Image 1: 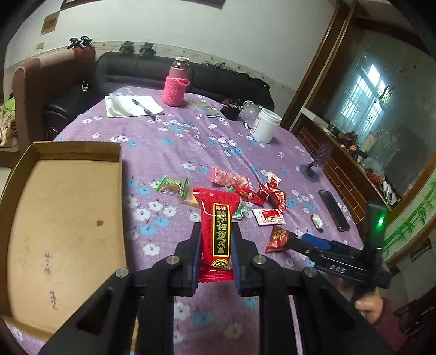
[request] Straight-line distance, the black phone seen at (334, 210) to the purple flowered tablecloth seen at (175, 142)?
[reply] About 50.2 cm.
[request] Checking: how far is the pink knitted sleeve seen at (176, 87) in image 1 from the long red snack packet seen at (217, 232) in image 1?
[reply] About 54.4 cm.
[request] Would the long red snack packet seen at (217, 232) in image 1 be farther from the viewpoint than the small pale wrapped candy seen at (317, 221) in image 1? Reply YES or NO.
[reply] NO.
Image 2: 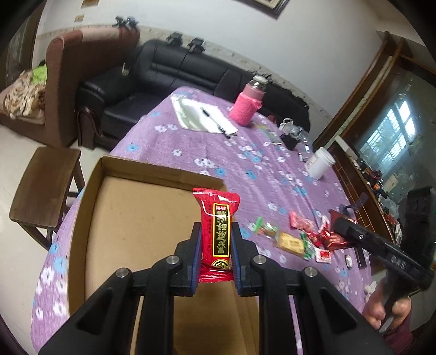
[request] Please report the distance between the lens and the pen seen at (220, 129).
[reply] About 47.5 cm.
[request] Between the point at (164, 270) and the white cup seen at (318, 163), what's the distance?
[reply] About 63.3 cm.
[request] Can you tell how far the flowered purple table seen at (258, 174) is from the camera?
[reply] About 41.0 cm.
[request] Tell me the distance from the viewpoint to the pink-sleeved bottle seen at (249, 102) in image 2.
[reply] About 49.5 cm.
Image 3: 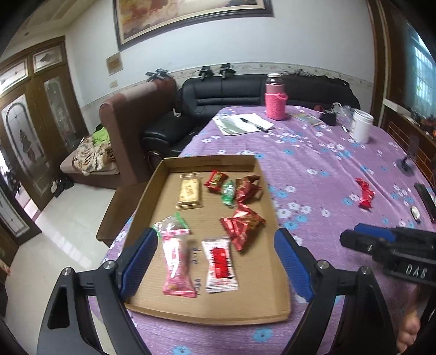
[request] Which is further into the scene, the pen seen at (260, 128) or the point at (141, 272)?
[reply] The pen seen at (260, 128).
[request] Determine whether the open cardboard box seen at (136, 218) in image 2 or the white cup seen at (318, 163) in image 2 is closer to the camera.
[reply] The open cardboard box.
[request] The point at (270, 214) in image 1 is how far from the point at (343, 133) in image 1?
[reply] About 123.6 cm.
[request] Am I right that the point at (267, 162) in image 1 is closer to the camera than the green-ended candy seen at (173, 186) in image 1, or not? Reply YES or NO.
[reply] NO.
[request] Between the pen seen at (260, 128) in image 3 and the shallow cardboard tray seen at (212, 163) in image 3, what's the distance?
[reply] About 27.9 cm.
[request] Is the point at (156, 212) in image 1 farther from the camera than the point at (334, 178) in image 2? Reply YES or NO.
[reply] NO.
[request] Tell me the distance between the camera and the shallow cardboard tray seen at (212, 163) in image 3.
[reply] About 35.9 cm.
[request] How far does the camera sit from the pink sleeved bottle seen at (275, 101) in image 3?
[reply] About 54.1 cm.
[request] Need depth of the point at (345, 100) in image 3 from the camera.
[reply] About 111.6 cm.
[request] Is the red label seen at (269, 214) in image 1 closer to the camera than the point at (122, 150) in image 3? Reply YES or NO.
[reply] YES.
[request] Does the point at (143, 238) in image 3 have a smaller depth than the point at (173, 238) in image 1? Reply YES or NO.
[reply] YES.
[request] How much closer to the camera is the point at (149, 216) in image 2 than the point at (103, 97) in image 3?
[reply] 173.6 cm.
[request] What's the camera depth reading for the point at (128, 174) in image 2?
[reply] About 22.8 cm.
